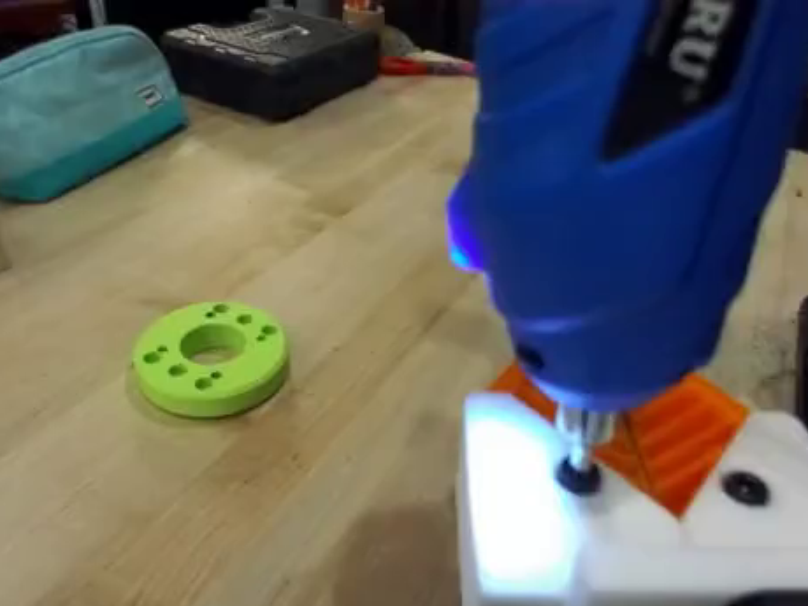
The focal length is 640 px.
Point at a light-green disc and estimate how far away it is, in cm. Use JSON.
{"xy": [227, 332], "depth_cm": 40.2}
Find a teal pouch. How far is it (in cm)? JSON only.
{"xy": [67, 106], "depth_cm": 53.6}
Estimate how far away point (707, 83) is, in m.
0.101
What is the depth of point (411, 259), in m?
0.523
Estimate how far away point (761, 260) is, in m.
0.593
